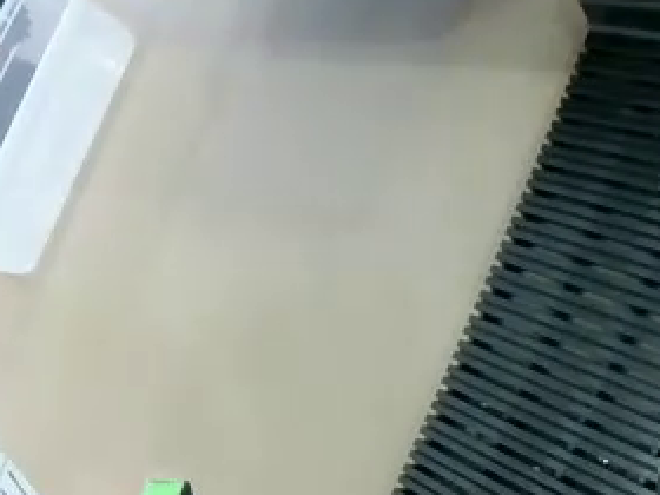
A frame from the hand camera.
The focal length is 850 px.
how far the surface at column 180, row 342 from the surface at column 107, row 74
~351 mm

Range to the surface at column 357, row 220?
~604 mm

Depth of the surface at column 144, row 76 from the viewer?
~885 mm

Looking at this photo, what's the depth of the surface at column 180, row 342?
~694 mm

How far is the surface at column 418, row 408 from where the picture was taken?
~515 mm

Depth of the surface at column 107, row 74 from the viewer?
~892 mm

